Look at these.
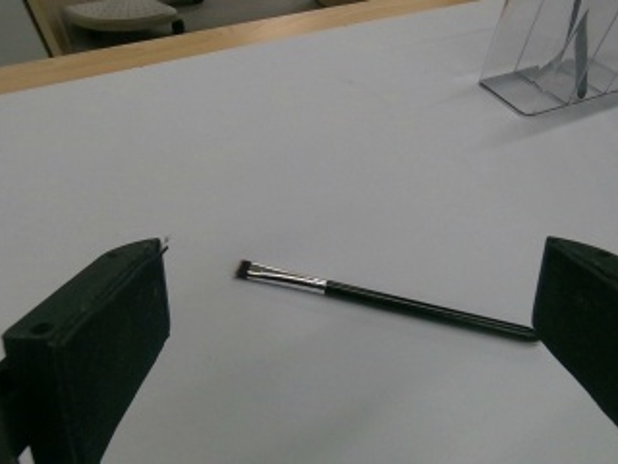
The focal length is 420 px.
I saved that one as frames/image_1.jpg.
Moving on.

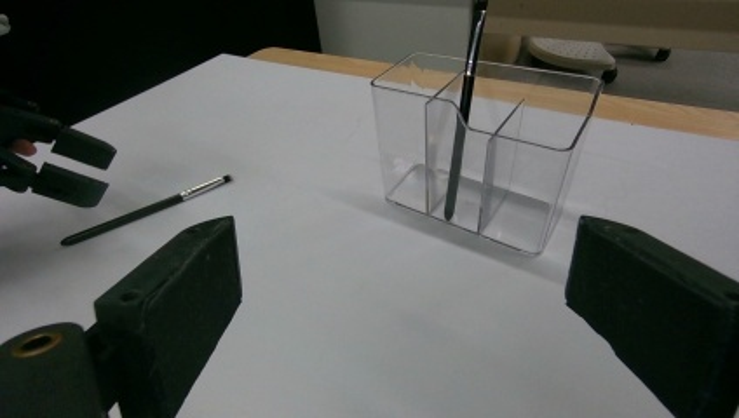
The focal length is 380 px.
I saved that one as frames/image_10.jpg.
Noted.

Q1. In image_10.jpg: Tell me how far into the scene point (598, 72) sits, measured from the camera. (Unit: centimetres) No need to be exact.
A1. Around 161 centimeters.

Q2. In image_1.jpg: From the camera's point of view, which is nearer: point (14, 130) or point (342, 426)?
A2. Point (342, 426).

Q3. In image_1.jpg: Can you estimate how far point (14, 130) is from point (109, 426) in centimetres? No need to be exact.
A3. Around 30 centimeters.

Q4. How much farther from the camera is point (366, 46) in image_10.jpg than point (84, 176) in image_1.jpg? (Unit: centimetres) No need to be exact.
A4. 140 centimeters.

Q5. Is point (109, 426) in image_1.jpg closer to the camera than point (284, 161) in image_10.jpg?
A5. Yes.

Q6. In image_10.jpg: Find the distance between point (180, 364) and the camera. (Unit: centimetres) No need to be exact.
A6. Around 7 centimeters.

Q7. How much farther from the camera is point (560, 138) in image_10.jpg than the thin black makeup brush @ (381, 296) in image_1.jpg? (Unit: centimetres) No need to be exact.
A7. 4 centimeters.

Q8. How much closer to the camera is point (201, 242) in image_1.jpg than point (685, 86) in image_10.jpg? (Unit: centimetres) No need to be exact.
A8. 128 centimeters.

